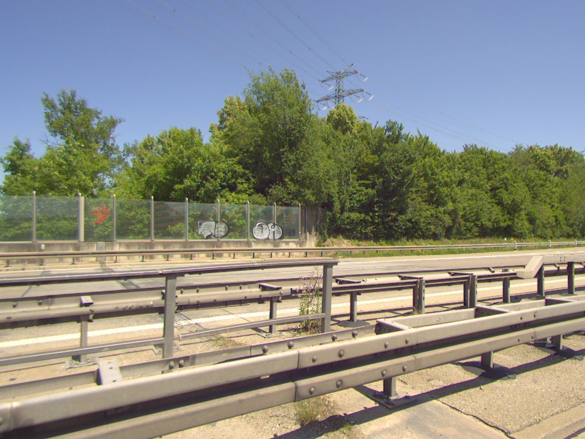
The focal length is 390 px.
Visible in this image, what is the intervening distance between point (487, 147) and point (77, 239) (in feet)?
163

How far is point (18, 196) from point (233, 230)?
1278 centimetres

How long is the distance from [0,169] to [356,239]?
27.0 m

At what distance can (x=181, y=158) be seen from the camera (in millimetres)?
26119

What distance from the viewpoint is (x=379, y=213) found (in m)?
35.2

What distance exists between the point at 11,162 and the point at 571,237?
2762 inches

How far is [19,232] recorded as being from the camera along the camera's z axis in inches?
776

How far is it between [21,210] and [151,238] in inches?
339

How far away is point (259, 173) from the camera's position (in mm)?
29285

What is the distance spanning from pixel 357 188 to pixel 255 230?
43.0 feet

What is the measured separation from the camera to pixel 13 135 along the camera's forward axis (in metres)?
26.4

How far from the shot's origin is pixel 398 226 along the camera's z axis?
36551 millimetres

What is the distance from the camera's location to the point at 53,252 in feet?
63.3

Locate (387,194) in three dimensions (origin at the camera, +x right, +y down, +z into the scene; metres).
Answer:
(8.96, -2.27, 36.38)

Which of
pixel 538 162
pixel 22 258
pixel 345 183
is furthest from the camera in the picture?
pixel 538 162

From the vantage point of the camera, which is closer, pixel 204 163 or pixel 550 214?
pixel 204 163

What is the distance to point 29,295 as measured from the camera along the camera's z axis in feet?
30.0

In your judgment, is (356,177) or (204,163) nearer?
(204,163)

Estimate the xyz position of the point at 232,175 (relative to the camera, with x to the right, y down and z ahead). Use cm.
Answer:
(-445, -313, 2893)

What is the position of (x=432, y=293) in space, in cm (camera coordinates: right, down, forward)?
(324, 165, 882)

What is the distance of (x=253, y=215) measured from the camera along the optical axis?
28968mm

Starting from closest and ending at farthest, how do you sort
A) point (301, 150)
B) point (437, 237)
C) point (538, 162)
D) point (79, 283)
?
point (79, 283) < point (301, 150) < point (437, 237) < point (538, 162)
